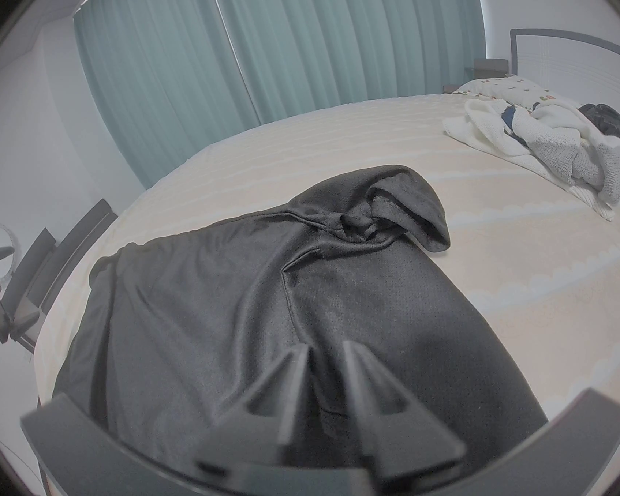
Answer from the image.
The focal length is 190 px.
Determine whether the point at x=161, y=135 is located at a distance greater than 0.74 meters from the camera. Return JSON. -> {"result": true}
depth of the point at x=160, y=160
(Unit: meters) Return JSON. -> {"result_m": 1.52}
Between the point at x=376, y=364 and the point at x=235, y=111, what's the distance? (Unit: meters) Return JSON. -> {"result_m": 1.68}
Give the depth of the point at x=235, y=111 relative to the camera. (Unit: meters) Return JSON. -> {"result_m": 1.20}
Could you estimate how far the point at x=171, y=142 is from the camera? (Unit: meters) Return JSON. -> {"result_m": 1.39}
